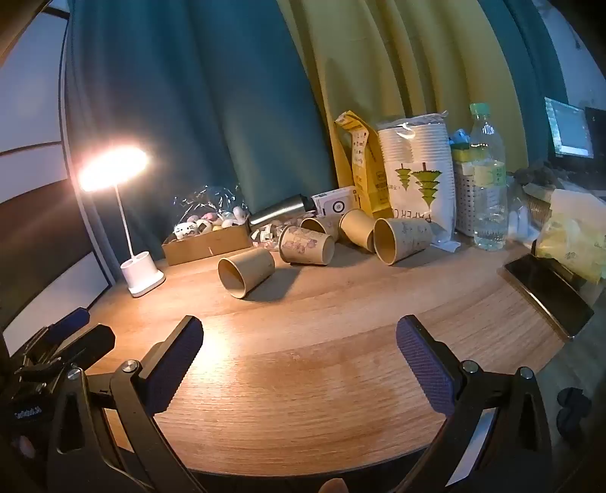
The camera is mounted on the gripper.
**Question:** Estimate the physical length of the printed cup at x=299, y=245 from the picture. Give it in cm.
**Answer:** 9.9 cm

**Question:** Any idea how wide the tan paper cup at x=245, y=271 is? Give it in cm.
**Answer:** 6.1 cm

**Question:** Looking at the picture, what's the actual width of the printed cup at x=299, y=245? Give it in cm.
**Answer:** 6.0 cm

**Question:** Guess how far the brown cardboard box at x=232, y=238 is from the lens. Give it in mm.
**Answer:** 580 mm

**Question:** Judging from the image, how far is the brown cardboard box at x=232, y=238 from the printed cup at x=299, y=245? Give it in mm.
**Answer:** 245 mm

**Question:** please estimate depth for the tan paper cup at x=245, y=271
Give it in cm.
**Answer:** 36.3 cm

